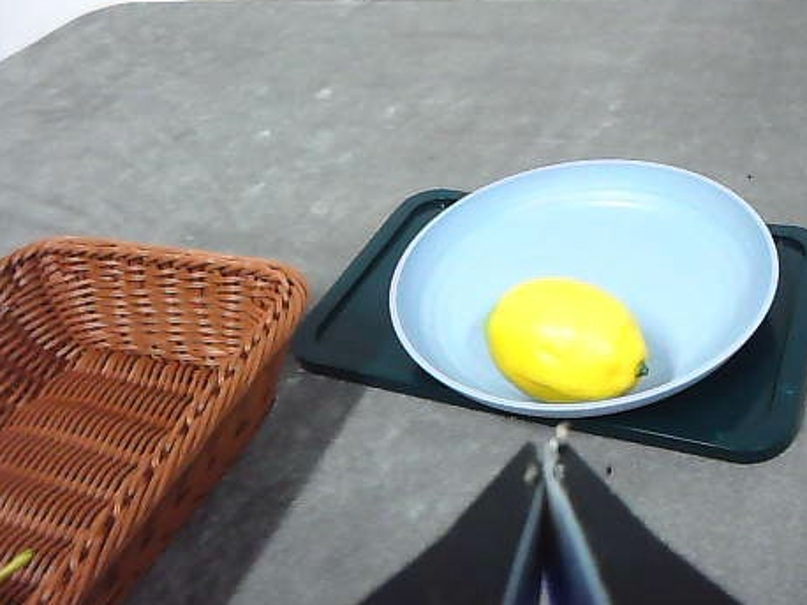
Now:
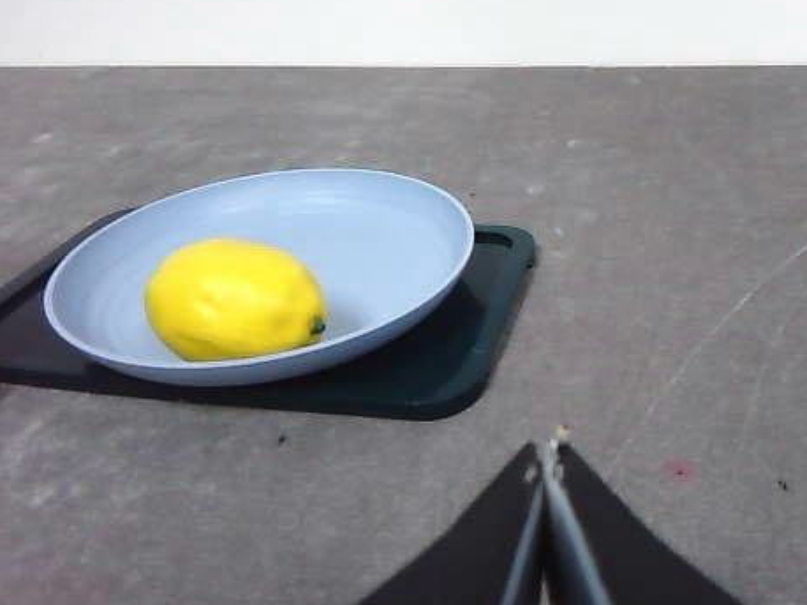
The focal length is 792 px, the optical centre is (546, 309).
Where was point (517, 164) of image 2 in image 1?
[793, 135]
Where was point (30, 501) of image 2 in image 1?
[408, 514]
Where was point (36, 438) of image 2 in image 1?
[398, 446]
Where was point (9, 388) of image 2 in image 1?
[363, 389]
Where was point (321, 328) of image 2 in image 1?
[645, 372]
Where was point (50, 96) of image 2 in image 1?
[318, 39]
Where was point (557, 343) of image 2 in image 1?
out of view
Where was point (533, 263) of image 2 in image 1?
out of view
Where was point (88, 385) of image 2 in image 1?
[429, 394]
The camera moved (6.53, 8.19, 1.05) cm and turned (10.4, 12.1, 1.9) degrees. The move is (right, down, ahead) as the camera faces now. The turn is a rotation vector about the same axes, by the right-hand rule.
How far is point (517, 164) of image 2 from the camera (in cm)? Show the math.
Match in image 1: (793, 135)
Lens distortion: small
With the camera's turn undone = (793, 135) rotated by (-10.4, -12.1, -1.9) degrees = (611, 281)
Parallax in y = 281 − 164 = 117 px
Pixels from centre = 281 − 309 = -28 px
Depth = (focal length × move down − pixels from centre × move ahead) ÷ parallax = (792 × 8.19 − (-28) × 1.05) ÷ 117 = (6486.48 − (-29.4)) ÷ 117 = 6515.88 ÷ 117 = 55.7 cm
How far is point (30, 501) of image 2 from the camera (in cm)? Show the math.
Match in image 1: (408, 514)
Lens distortion: small
With the camera's turn undone = (408, 514) rotated by (-10.4, -12.1, -1.9) degrees = (220, 705)
Parallax in y = 705 − 501 = 204 px
Pixels from centre = 705 − 309 = 396 px
Depth = (focal length × move down − pixels from centre × move ahead) ÷ parallax = (792 × 8.19 − 396 × 1.05) ÷ 204 = (6486.48 − 415.8) ÷ 204 = 6070.68 ÷ 204 = 29.8 cm
